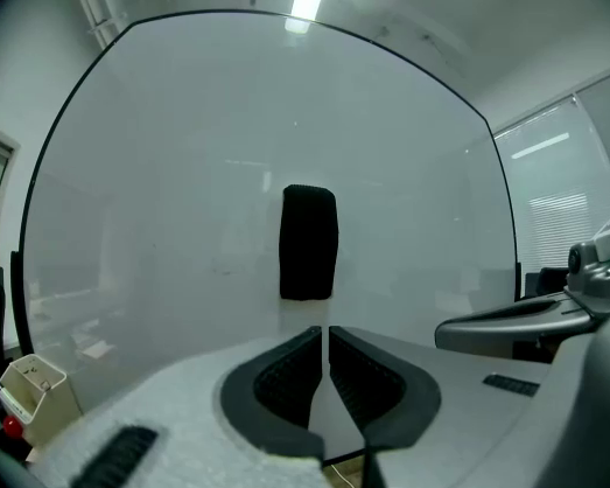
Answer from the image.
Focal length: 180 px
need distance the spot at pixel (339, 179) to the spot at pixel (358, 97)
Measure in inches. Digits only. 6.5
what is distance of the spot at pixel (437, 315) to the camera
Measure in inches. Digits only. 8.8
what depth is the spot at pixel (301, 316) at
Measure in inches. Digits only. 7.0
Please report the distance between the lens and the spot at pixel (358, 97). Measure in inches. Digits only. 8.9
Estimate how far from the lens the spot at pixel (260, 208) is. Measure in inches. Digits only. 7.0
